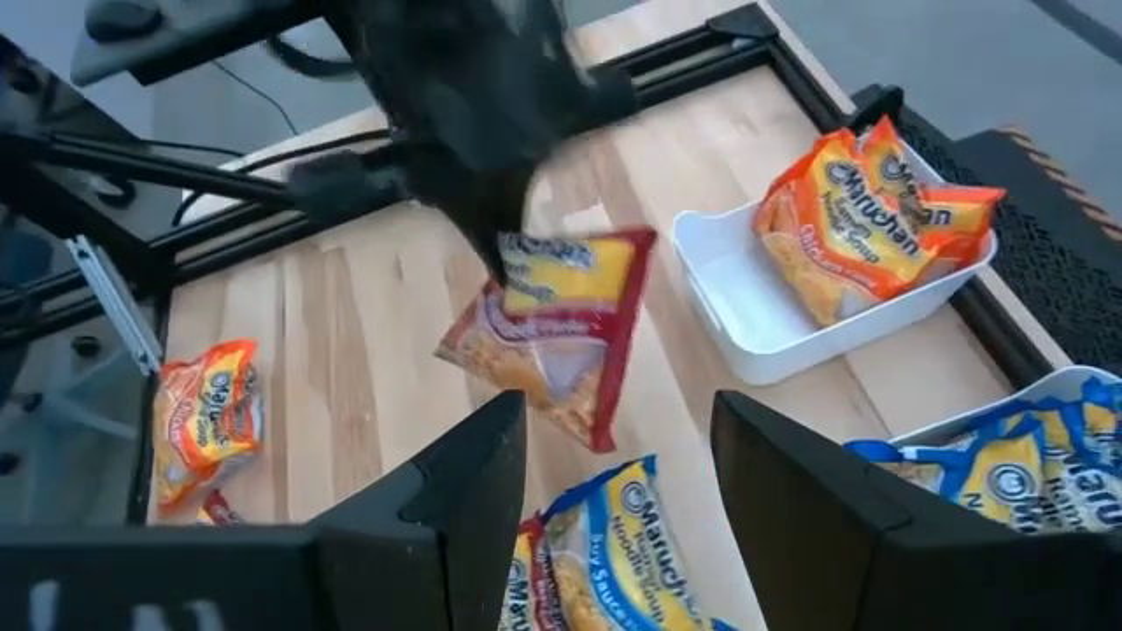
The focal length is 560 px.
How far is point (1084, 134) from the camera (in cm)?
144.6
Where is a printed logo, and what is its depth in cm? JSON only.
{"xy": [1010, 481], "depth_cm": 30.1}
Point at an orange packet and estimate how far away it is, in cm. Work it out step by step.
Position in the image: (851, 255)
Edge pixels: (791, 167), (884, 301)
Size in the image = sqrt((884 - 791)^2 + (301 - 167)^2) = 163 px
Actual size ≈ 12.4 cm
Depth = focal length * actual size / size in the image = 560 * 12.4 / 163 = 42.6 cm
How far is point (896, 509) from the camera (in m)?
0.06
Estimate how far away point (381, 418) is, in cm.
51.5
